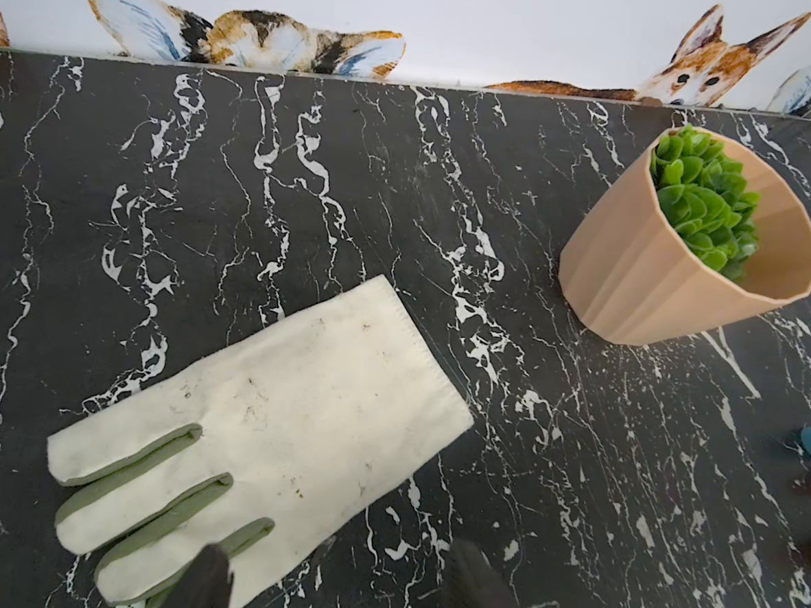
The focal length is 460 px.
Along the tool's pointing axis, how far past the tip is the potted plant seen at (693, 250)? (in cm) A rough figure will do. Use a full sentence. Projected onto the approach axis, the distance from the fingertips to the potted plant seen at (693, 250) comes to 23 centimeters.
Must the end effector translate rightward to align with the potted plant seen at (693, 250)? yes
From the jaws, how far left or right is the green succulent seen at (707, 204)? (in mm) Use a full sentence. I need to move sideways to line up with the green succulent seen at (707, 204), and the move is 245 millimeters right.
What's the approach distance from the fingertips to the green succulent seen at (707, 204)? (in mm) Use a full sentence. The approach-axis offset between the TCP and the green succulent seen at (707, 204) is 242 millimeters.
